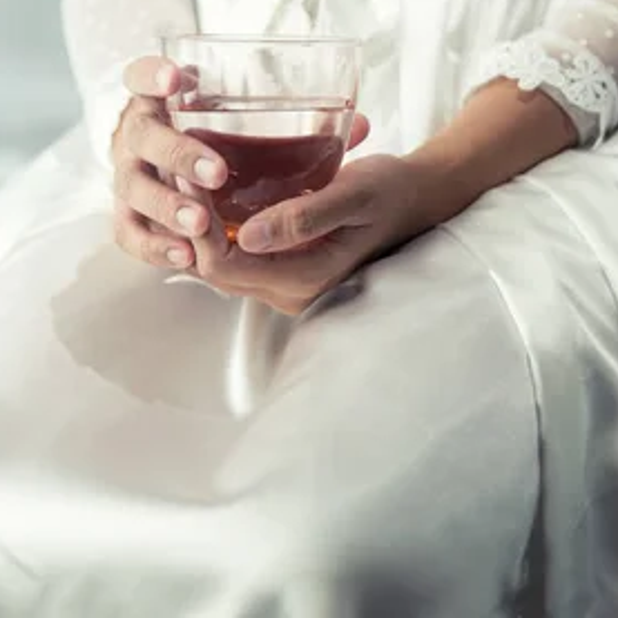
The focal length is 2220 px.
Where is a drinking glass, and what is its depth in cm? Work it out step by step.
Location: (266, 112)
Edges: (230, 36), (304, 192)
Apparent size = √((304 − 230)² + (192 − 36)²) = 173 px
Real size ≈ 7.5 cm
Distance from the camera = focal length × real size / apparent size = 2220 × 7.5 / 173 = 96.2 cm
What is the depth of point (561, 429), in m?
0.926
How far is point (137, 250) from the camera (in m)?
1.013
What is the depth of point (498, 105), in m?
1.073
